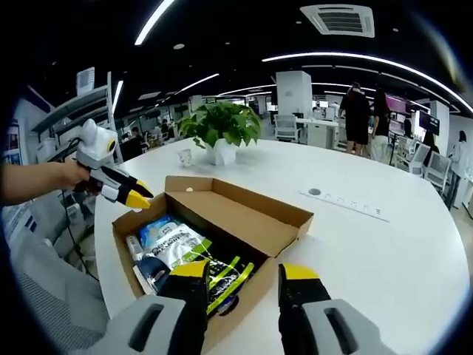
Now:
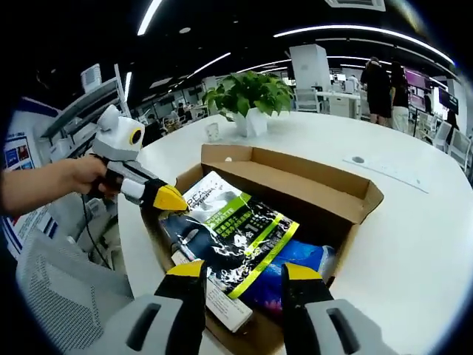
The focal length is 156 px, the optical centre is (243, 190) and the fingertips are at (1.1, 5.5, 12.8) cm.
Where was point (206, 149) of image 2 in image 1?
[169, 179]
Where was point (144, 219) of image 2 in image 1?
[114, 234]
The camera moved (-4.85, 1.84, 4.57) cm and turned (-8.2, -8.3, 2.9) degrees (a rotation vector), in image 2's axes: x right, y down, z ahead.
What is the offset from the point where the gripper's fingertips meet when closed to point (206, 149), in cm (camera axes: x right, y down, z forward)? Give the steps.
Match in image 1: (169, 179)
Lens distortion: too large to triangulate
Estimated depth: about 31.4 cm
Right of the camera: about -7.7 cm
Down from the camera: about -8.7 cm
From the fingertips = (right, down, depth) - fingertips = (-7.7, -8.7, 31.4) - (1.1, 5.5, 12.8) = (-8.8, -14.2, 18.6) cm
Would closing now pinch that exact spot? no
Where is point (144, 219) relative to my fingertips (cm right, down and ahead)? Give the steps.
Match in image 1: (114, 234)
Lens distortion: too large to triangulate
Estimated depth: about 20.6 cm
Right of the camera: about -15.4 cm
Down from the camera: about 4.5 cm
From the fingertips = (right, down, depth) - fingertips = (-15.4, 4.5, 20.6) - (1.1, 5.5, 12.8) = (-16.5, -1.0, 7.8) cm
Would closing now pinch that exact spot? no
